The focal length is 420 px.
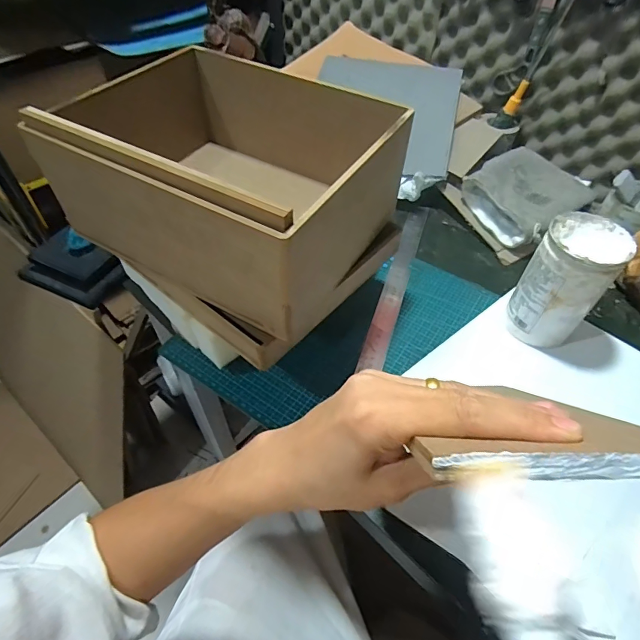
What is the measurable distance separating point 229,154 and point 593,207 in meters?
0.528

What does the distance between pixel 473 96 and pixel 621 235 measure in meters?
0.423

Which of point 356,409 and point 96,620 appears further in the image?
point 96,620

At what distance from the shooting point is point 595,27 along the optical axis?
0.544 m

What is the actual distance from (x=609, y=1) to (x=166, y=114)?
1.794 ft

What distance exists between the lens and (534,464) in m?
0.159

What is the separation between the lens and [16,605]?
0.799 ft

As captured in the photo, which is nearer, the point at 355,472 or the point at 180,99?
the point at 355,472

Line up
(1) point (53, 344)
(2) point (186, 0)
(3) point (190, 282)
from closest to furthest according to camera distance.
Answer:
(3) point (190, 282) < (2) point (186, 0) < (1) point (53, 344)

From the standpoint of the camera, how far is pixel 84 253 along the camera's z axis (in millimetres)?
500

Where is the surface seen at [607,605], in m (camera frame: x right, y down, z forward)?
(0.221, 0.219, 0.324)

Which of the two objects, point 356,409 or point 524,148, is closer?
point 356,409

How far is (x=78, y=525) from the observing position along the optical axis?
0.317 meters

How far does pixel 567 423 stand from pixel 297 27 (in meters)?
0.951

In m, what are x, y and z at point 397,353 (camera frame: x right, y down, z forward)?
(0.085, 0.037, 0.465)

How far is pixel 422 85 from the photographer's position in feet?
2.277

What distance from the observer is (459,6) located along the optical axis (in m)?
0.638

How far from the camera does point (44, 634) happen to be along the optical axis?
249 mm

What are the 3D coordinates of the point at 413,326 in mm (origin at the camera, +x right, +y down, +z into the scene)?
(108, 7, 490)

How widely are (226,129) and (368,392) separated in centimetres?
41.8

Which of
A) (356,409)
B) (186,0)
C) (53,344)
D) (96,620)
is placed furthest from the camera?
(53,344)

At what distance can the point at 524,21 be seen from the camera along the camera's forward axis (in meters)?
0.587

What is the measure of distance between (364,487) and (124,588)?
0.207 metres
